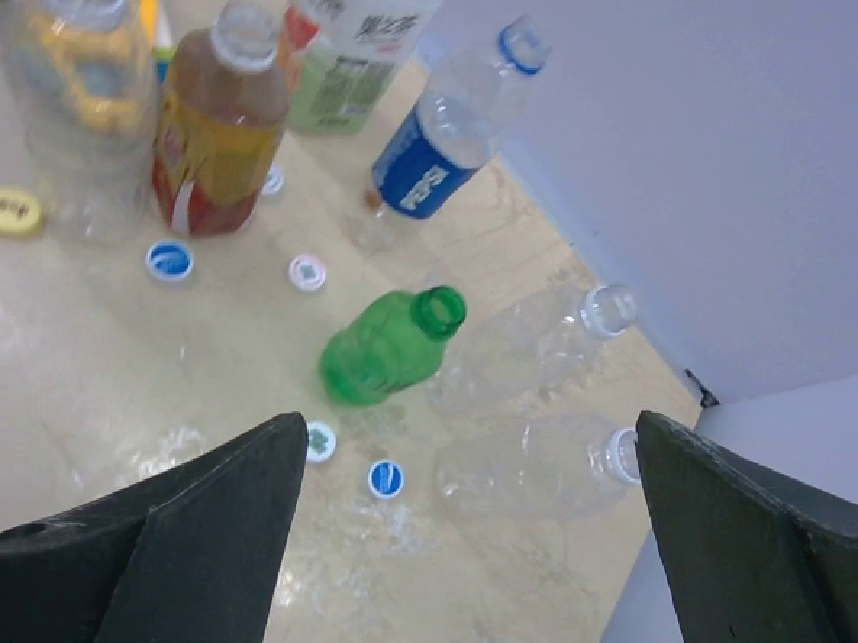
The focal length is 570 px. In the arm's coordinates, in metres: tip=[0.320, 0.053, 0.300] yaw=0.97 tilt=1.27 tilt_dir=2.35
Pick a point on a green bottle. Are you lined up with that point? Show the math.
Green bottle: pixel (392, 348)
Where the gripper would land if lowered vertically: (238, 504)
Error right in the image ≈ 0.056 m
Error up in the image ≈ 0.088 m
Image right, in the arm's axes = (cos(yaw), sin(yaw)) = (cos(0.97), sin(0.97)) = (0.565, 0.825)
Image up, in the arm's axes = (-sin(yaw), cos(yaw)) = (-0.825, 0.565)
Move = error right * image right + error up * image up = 0.056 * (0.565, 0.825) + 0.088 * (-0.825, 0.565) = (-0.041, 0.096) m
Target = tip + move = (0.320, 0.053) + (-0.041, 0.096) = (0.279, 0.149) m
Length of the move = sqrt((-0.041)^2 + 0.096^2) = 0.104 m
Lined up (within 0.02 m)? 0.104 >= 0.02, so no
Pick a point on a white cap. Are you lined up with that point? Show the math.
White cap: pixel (323, 440)
Where the gripper would land if lowered vertically: (238, 504)
Error right in the image ≈ 0.050 m
Error up in the image ≈ 0.047 m
Image right, in the arm's axes = (cos(yaw), sin(yaw)) = (cos(0.97), sin(0.97)) = (0.565, 0.825)
Image up, in the arm's axes = (-sin(yaw), cos(yaw)) = (-0.825, 0.565)
Move = error right * image right + error up * image up = 0.050 * (0.565, 0.825) + 0.047 * (-0.825, 0.565) = (-0.011, 0.068) m
Target = tip + move = (0.320, 0.053) + (-0.011, 0.068) = (0.309, 0.121) m
Length of the move = sqrt((-0.011)^2 + 0.068^2) = 0.069 m
Lined up (within 0.02 m)? 0.069 >= 0.02, so no
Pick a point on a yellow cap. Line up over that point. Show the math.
Yellow cap: pixel (21, 209)
Where the gripper would land if lowered vertically: (238, 504)
Error right in the image ≈ -0.155 m
Error up in the image ≈ 0.170 m
Image right, in the arm's axes = (cos(yaw), sin(yaw)) = (cos(0.97), sin(0.97)) = (0.565, 0.825)
Image up, in the arm's axes = (-sin(yaw), cos(yaw)) = (-0.825, 0.565)
Move = error right * image right + error up * image up = -0.155 * (0.565, 0.825) + 0.170 * (-0.825, 0.565) = (-0.228, -0.032) m
Target = tip + move = (0.320, 0.053) + (-0.228, -0.032) = (0.092, 0.021) m
Length of the move = sqrt((-0.228)^2 + (-0.032)^2) = 0.230 m
Lined up to begin with (within 0.02 m)? 0.230 >= 0.02, so no
